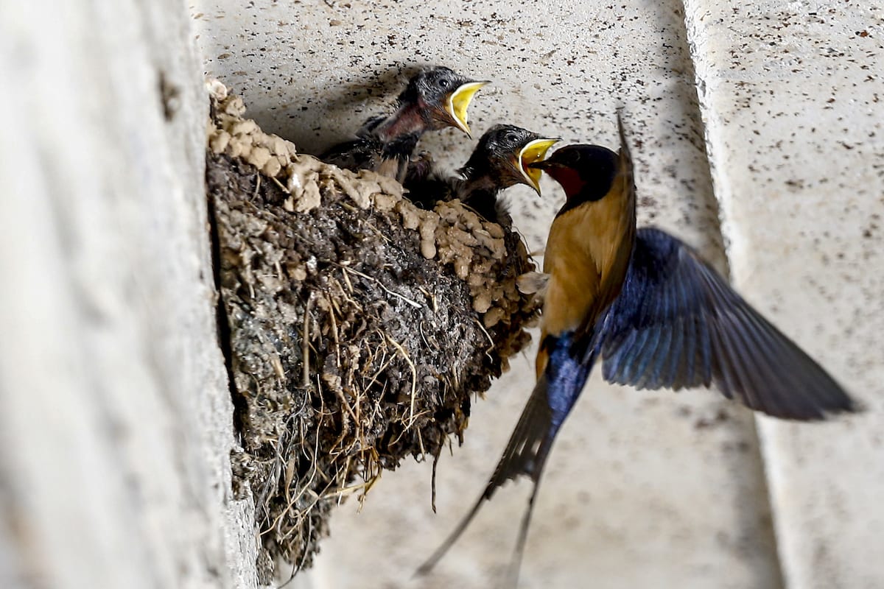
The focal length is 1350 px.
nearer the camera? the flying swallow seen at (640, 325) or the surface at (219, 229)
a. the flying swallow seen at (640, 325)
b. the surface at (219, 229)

b

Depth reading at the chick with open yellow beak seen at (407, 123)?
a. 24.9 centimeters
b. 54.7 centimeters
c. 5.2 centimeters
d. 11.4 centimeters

b

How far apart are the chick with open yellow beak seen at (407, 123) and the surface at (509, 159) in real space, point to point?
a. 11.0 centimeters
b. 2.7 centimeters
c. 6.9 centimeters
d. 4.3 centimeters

d

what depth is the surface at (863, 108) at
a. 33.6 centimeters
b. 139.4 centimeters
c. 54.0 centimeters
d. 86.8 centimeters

c

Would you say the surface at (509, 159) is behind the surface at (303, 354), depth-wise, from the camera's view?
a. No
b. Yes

b

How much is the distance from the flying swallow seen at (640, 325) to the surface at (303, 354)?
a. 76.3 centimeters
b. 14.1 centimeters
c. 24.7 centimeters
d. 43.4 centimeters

b

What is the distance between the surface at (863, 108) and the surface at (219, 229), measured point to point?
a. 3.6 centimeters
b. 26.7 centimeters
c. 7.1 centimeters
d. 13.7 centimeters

b

